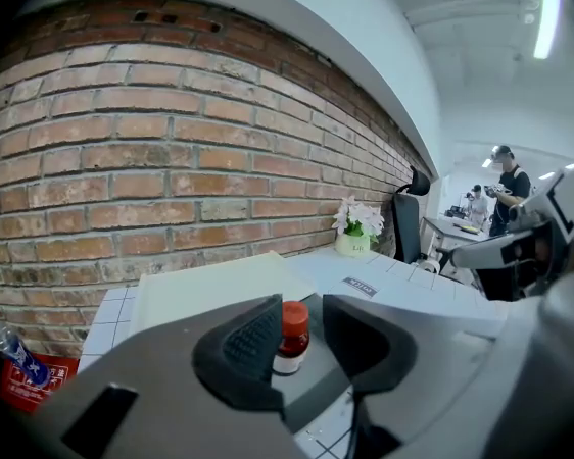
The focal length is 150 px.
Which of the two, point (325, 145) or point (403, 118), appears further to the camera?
point (403, 118)

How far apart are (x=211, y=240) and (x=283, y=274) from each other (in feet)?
0.661

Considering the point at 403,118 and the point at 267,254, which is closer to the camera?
the point at 267,254

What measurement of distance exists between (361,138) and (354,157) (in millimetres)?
105

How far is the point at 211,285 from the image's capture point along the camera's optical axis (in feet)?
0.702

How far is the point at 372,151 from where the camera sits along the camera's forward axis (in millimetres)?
632

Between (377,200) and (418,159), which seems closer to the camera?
(377,200)

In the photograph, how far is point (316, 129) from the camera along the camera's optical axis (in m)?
0.426

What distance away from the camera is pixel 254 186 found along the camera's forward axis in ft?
1.230

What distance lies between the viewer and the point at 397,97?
432 mm

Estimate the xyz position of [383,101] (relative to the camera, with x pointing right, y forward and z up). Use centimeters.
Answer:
(43.9, 49.9, 59.3)

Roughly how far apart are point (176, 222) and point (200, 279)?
0.159 meters

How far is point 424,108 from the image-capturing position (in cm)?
71.5

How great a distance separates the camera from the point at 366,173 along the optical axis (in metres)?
0.639

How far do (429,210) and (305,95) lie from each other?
9.001ft

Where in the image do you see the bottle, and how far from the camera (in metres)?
(291, 337), 0.130 metres

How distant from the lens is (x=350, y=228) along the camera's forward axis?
46.4cm

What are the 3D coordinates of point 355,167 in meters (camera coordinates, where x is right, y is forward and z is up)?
(0.290, 0.584, 0.261)
